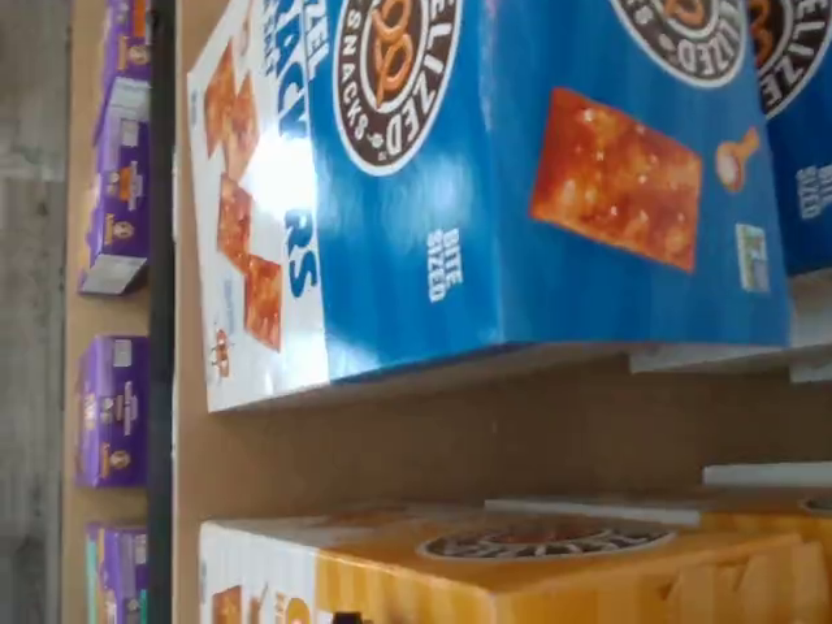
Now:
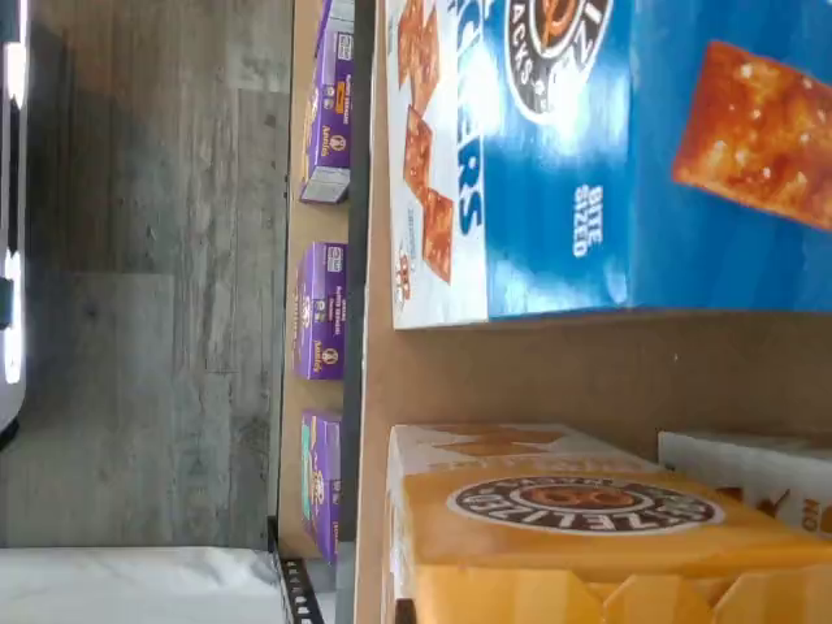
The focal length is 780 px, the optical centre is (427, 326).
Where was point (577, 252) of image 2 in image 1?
[434, 297]
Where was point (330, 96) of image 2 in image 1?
[114, 183]
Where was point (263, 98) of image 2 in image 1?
[34, 186]
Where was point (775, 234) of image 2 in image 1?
[626, 269]
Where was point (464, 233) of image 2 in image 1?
[296, 295]
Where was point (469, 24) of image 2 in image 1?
[292, 86]
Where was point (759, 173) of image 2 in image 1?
[607, 211]
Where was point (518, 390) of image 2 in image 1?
[345, 469]
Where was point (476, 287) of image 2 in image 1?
[313, 350]
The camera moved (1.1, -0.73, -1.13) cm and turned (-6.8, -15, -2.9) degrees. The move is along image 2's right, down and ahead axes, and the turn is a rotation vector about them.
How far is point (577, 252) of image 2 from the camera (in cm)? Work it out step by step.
In image 1: (434, 297)
Lens distortion: small
Without the rotation = (434, 297) rotated by (6.8, 15, 2.9) degrees = (649, 206)
Parallax in x = 649 - 577 = 72 px
Pixels from centre = 649 - 427 = 222 px
Depth = (focal length * move right - pixels from centre * move ahead) / parallax = (780 * 1.1 - 222 * (-1.13)) / 72 = (858 - (-250.86)) / 72 = 1108.86 / 72 = 15.4 cm
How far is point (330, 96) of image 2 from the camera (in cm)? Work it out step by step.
In image 1: (114, 183)
Lens distortion: small
Without the rotation = (114, 183) rotated by (6.8, 15, 2.9) degrees = (337, 87)
Parallax in y = 87 - 96 = -9 px, too small to triangulate
Depth by eye ≈ 78.5 cm
